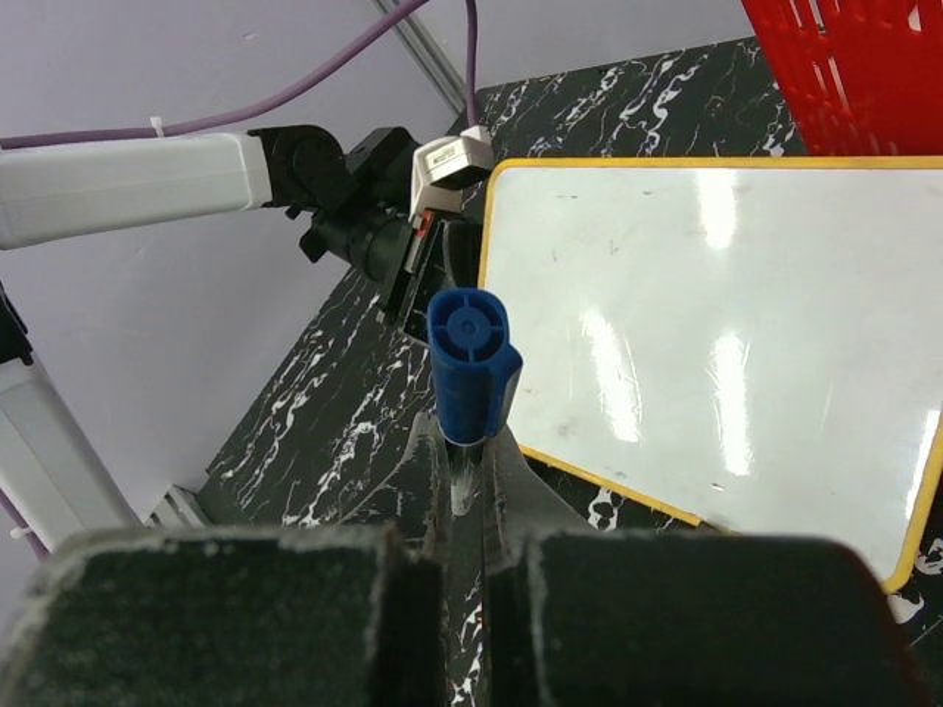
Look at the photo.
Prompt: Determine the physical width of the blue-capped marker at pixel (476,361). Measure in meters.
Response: Around 0.016 meters, I'd say.

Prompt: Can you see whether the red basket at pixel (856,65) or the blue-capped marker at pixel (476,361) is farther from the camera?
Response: The red basket is the farther one.

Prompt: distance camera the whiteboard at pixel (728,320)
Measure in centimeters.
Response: Approximately 31.9 centimeters.

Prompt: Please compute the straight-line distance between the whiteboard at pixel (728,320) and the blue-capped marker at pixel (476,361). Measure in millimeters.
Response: Around 264 millimeters.

